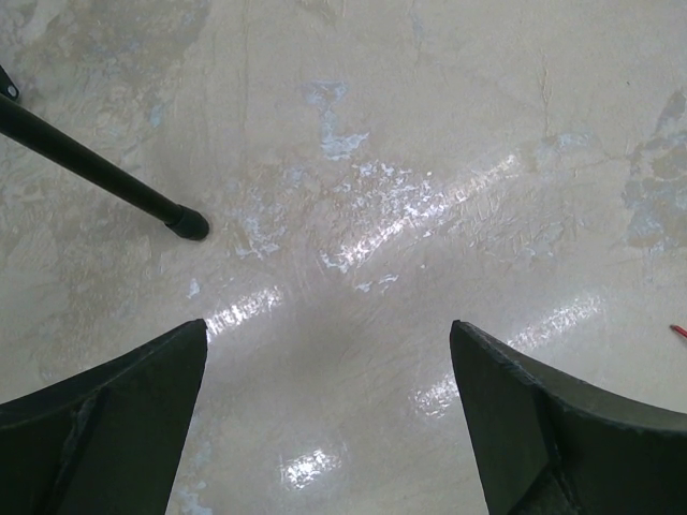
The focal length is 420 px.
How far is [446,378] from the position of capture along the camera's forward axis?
10.56 inches

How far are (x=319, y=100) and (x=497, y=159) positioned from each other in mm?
127

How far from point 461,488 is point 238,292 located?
188mm

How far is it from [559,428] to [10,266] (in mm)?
319

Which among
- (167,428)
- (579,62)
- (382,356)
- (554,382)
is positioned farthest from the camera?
(579,62)

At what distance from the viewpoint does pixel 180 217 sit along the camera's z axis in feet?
0.799

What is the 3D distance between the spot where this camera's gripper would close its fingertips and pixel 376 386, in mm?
133

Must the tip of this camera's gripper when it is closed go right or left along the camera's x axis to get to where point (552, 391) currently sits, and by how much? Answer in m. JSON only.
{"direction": "right", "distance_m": 0.050}

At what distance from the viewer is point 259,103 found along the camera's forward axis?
280mm

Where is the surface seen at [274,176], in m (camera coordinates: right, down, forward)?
(-0.050, -0.056, 0.276)

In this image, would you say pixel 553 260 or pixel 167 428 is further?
pixel 553 260

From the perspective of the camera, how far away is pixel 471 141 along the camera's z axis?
0.926 feet

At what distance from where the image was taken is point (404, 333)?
0.270m

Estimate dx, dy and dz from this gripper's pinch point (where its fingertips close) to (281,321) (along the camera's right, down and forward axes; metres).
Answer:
(-0.036, 0.014, 0.119)

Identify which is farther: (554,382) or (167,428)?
(167,428)

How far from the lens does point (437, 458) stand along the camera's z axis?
0.264m

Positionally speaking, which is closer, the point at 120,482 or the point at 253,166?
the point at 120,482

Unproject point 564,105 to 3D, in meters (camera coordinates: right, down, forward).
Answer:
(0.148, -0.107, 0.286)

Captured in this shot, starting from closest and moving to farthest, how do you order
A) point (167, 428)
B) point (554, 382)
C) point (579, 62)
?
point (554, 382) → point (167, 428) → point (579, 62)

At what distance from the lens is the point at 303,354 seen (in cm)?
26.6

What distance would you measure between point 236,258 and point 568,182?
0.227 m

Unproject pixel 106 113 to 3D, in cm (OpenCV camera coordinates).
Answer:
(-16.2, -9.8, 27.5)

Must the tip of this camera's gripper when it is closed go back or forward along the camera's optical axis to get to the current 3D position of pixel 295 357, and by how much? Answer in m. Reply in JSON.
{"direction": "forward", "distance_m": 0.118}

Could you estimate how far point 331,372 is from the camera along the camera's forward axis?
0.266 metres

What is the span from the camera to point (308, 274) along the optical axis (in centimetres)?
27.1

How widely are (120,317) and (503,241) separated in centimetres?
25.3

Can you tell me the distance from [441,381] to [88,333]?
22.7 centimetres
